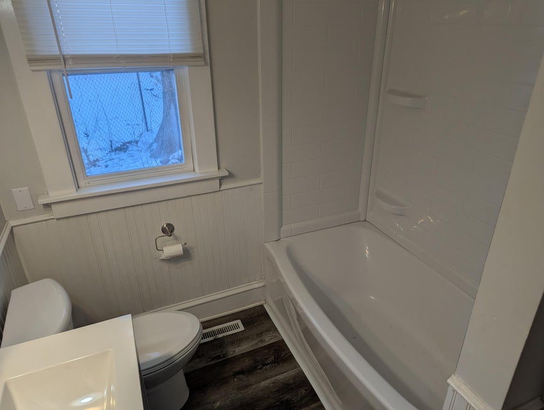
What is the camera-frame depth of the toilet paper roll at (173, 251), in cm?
214.4
